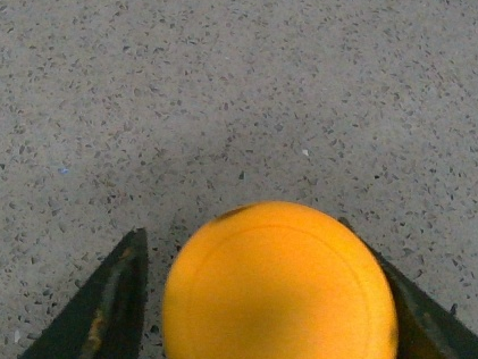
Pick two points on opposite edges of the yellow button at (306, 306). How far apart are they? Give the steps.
Actual span: about 3.8 cm
Edge pixels: (162, 306), (393, 306)
Span in pixels = 393 - 162 = 231 px
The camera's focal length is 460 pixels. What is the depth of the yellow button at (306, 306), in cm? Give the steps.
Distance = focal length * actual span / span in pixels = 460 * 3.8 / 231 = 7.6 cm
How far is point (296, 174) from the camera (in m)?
0.18
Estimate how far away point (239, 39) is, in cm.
20.7
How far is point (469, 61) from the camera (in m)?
0.21
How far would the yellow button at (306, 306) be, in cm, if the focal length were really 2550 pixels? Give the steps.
Distance = focal length * actual span / span in pixels = 2550 * 3.8 / 231 = 41.9 cm
